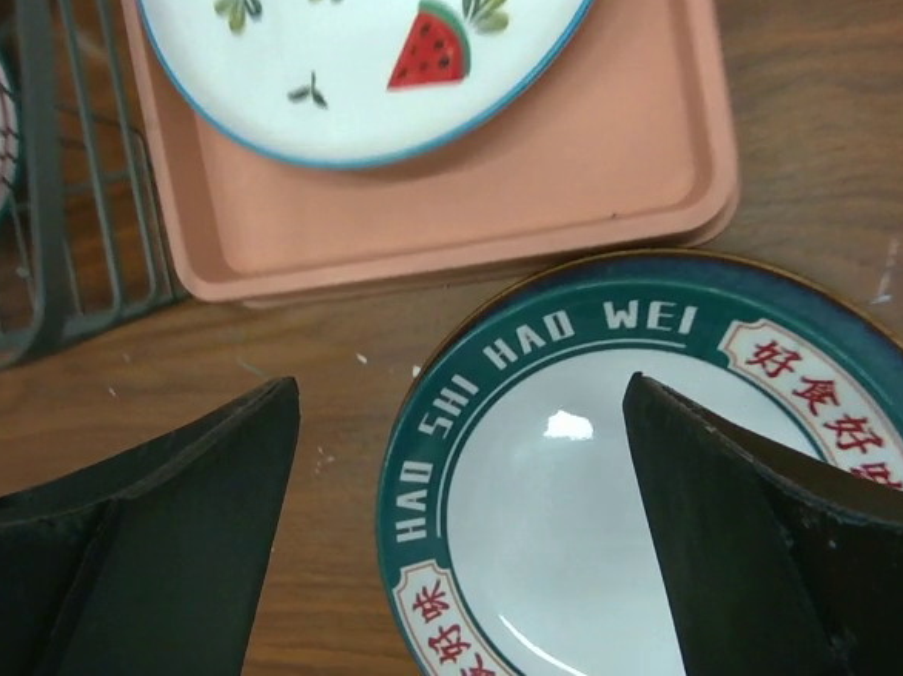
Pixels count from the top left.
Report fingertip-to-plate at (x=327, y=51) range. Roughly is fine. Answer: Approx. 165 mm
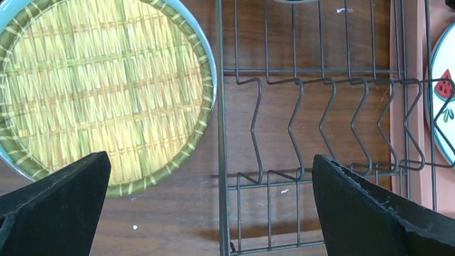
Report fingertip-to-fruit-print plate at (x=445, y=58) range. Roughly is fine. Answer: Approx. 356 mm
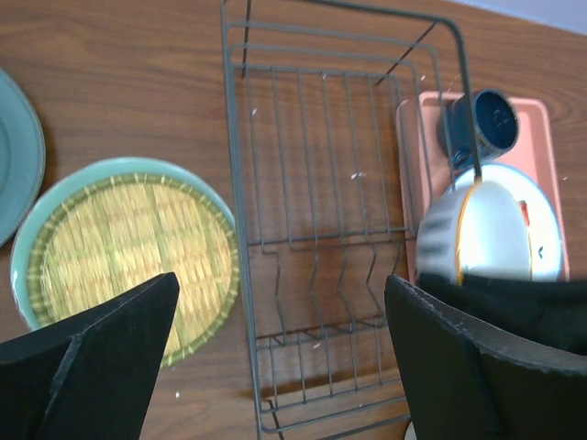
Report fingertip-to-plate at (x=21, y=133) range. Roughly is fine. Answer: Approx. 310 mm
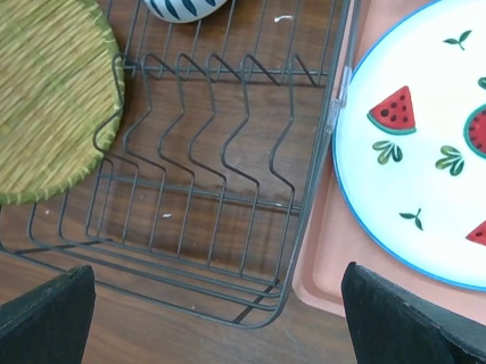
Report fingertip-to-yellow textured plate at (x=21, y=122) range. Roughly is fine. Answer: Approx. 255 mm
